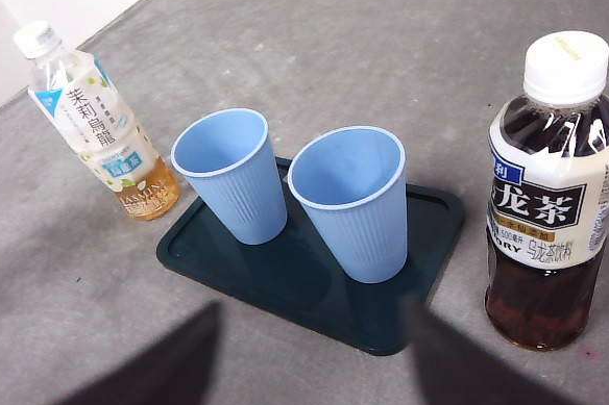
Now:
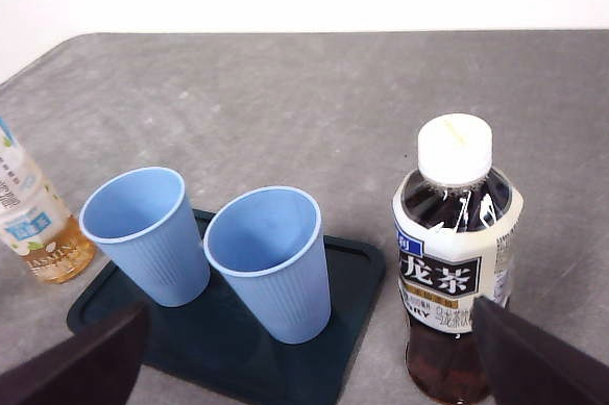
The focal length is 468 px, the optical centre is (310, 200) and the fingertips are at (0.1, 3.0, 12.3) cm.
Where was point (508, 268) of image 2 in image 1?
out of view
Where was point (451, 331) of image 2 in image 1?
[543, 267]
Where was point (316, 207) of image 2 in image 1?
[400, 146]
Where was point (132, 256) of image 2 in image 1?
[219, 191]
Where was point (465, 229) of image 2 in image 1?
[572, 154]
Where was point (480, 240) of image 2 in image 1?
[587, 166]
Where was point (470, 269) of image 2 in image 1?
[573, 197]
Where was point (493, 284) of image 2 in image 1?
[595, 216]
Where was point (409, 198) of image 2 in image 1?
[509, 123]
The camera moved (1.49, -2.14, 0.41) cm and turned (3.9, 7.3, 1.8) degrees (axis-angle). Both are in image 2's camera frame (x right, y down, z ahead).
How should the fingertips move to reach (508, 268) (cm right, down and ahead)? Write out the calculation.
In image 1: out of view, so can't triangulate
Depth ≈ 23.2 cm
Right of the camera = (x − centre x) × depth ÷ focal length = (508 − 310) × 23.2 ÷ 468 = 9.8 cm
Down from the camera = (y − centre y) × depth ÷ focal length = (268 − 200) × 23.2 ÷ 468 = 3.4 cm
Offset = (right, down, depth) − fingertips = (9.8, 3.4, 23.2) − (0.1, 3.0, 12.3) = (9.7, 0.4, 10.9) cm
Between the fingers? no
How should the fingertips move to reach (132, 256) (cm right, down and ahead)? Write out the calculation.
In image 1: (219, 191)
Lens distortion: small
With the camera's turn undone = (219, 191) rotated by (-3.9, -7.3, -1.8) degrees = (155, 227)
Parallax in y = 227 − 256 = -29 px
Pixels from centre = 227 − 200 = 27 px
Depth = (focal length × move down − pixels from centre × move ahead) ÷ parallax = (468 × (-2.14) − 27 × 0.41) ÷ (-29) = (-1001.52 − 11.07) ÷ (-29) = -1012.59 ÷ (-29) = 34.9 cm
Right of the camera = (x − centre x) × depth ÷ focal length = (132 − 310) × 34.9 ÷ 468 = -13.3 cm
Down from the camera = (y − centre y) × depth ÷ focal length = (256 − 200) × 34.9 ÷ 468 = 4.2 cm
Offset = (right, down, depth) − fingertips = (-13.3, 4.2, 34.9) − (0.1, 3.0, 12.3) = (-13.4, 1.2, 22.6) cm
Between the fingers? no
